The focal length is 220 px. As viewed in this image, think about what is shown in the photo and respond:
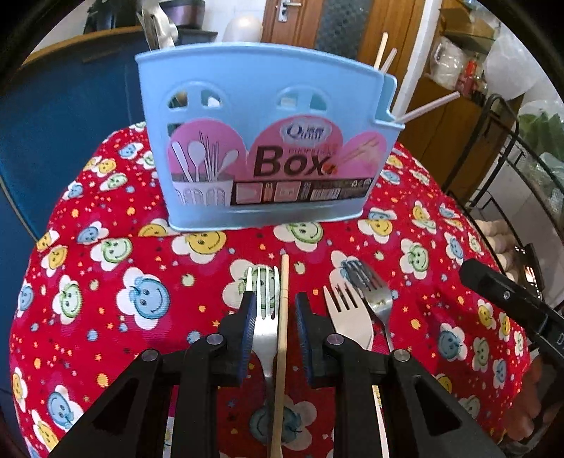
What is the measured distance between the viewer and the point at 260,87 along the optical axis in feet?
0.31

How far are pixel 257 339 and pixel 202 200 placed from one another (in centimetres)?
10.3

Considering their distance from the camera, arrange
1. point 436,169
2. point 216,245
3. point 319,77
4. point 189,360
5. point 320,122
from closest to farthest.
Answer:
point 189,360
point 319,77
point 320,122
point 216,245
point 436,169

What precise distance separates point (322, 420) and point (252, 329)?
71 millimetres

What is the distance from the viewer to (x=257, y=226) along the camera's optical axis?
179mm

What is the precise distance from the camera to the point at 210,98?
0.09 meters

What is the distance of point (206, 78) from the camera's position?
0.275ft

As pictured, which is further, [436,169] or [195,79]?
[436,169]

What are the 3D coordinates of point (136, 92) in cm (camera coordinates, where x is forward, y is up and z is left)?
(48.0, 49.3, 46.8)

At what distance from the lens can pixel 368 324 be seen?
0.12m

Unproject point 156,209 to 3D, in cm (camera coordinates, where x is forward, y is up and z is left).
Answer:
(18.4, 3.1, 11.6)

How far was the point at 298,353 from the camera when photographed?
11.6 centimetres

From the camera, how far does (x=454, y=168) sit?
13.99 inches

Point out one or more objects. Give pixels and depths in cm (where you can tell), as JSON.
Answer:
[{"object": "black wire rack", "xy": [511, 176]}, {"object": "red flowered tablecloth", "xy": [106, 282], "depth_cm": 11.6}, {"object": "silver fork", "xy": [264, 303], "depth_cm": 13.2}, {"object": "wooden chopstick", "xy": [284, 299], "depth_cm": 13.0}, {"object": "light blue utensil box", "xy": [267, 116], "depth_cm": 10.8}]

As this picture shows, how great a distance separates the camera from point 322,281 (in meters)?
0.15

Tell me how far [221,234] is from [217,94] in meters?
0.09

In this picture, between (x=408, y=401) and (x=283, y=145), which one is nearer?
(x=408, y=401)

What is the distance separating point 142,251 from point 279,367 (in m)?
0.12
